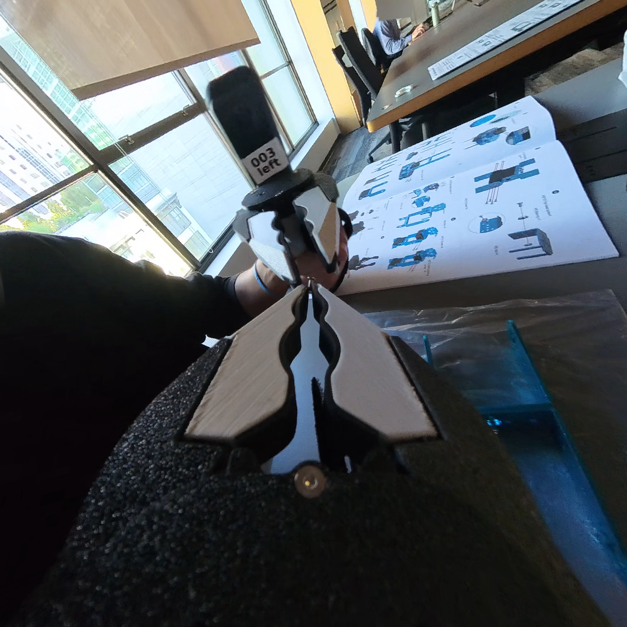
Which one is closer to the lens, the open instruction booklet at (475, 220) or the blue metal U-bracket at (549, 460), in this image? blue metal U-bracket
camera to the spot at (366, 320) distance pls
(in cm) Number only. 10.4
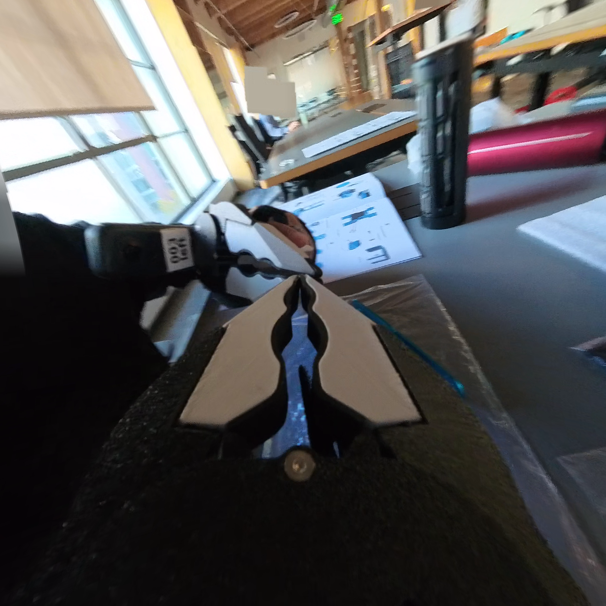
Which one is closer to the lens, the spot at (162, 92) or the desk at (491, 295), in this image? desk at (491, 295)
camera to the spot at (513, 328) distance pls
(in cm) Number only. 20.4
